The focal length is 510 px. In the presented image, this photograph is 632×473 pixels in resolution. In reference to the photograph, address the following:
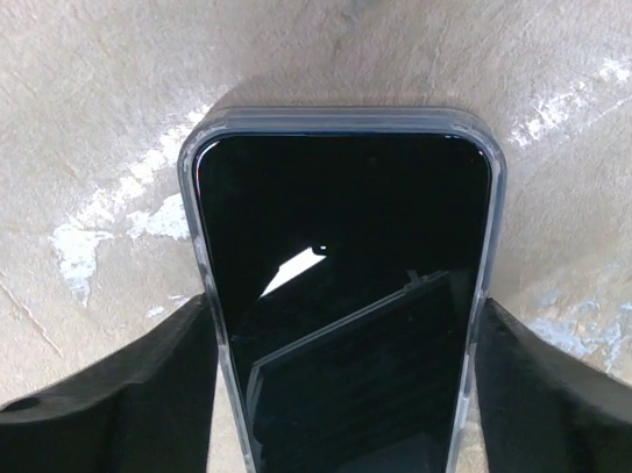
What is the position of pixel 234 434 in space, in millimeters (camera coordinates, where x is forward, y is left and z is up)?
(190, 30, -74)

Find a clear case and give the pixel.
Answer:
(346, 122)

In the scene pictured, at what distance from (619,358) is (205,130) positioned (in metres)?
0.143

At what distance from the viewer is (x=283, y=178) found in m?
0.122

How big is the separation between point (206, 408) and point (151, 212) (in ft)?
0.179

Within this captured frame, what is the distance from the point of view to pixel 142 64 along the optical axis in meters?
0.120

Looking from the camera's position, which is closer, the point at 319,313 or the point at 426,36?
the point at 426,36

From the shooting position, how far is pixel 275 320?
145 mm

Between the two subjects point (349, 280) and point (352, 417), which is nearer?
point (349, 280)

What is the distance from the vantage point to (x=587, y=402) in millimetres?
74

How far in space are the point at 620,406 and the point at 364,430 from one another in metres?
0.109

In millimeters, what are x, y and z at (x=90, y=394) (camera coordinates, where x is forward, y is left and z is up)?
(81, 35, -25)

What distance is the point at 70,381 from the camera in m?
0.087

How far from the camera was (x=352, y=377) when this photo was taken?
0.155 meters

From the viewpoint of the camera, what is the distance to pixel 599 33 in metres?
0.106

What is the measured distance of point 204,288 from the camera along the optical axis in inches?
6.07

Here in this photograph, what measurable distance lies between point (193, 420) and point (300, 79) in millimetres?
81
